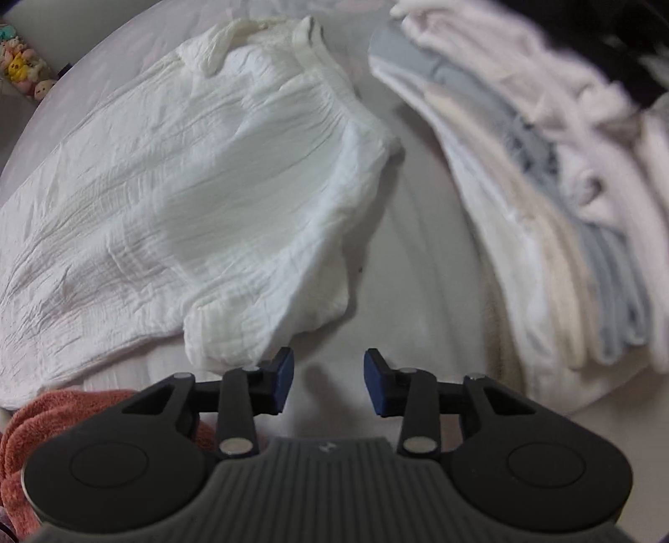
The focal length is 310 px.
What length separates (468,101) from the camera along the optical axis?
124 millimetres

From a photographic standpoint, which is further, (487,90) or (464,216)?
(464,216)

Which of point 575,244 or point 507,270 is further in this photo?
point 507,270

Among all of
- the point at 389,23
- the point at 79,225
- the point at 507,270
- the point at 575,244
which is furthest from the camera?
the point at 79,225

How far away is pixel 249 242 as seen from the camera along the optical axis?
20.9 cm

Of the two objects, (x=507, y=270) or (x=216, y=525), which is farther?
(x=507, y=270)

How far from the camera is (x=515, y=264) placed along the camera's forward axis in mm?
133

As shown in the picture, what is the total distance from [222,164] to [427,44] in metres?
0.17

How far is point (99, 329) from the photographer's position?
0.23 m

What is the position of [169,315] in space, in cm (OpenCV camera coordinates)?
(-12.0, 2.7, 21.0)

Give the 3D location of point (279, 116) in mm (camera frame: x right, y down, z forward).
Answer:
(-40, -133, 225)

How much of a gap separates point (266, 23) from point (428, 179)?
1.094 ft

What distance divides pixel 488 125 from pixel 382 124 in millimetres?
111

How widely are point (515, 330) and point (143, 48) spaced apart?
0.79m

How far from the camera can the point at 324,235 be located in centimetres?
19.0

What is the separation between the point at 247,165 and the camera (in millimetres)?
219

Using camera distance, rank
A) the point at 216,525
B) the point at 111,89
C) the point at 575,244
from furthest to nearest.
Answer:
the point at 111,89
the point at 575,244
the point at 216,525

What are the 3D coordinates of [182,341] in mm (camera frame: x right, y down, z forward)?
(-108, 45, 209)

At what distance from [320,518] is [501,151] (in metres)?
0.15

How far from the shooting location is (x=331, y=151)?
22.4 centimetres

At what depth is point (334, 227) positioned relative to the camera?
0.19 m

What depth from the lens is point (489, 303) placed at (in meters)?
0.17

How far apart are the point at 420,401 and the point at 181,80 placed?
454 mm
